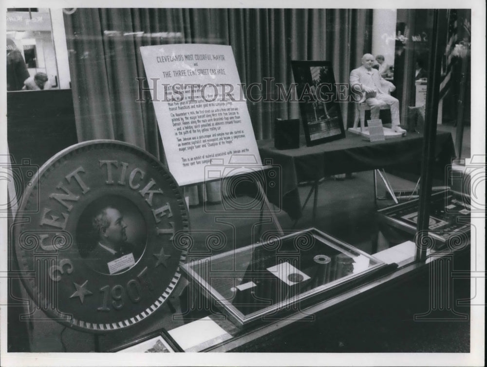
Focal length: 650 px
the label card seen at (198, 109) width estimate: 0.6 m
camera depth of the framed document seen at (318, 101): 4.4 m
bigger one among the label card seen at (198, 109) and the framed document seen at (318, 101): the label card
